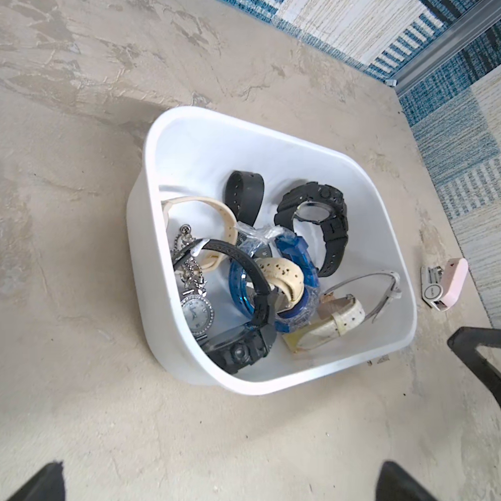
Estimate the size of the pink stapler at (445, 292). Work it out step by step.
True span ≈ 5.6 cm
Edges: (445, 265), (445, 310)
Span in pixels = 310 − 265 = 45 px
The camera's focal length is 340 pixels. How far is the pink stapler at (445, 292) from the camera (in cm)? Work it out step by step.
Depth = focal length × true span ÷ span in pixels = 340 × 5.6 ÷ 45 = 42.3 cm
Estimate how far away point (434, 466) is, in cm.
35.1
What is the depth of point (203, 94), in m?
0.32
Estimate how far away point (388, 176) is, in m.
0.51
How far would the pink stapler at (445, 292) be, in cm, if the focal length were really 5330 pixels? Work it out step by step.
Depth = focal length × true span ÷ span in pixels = 5330 × 5.6 ÷ 45 = 663.3 cm
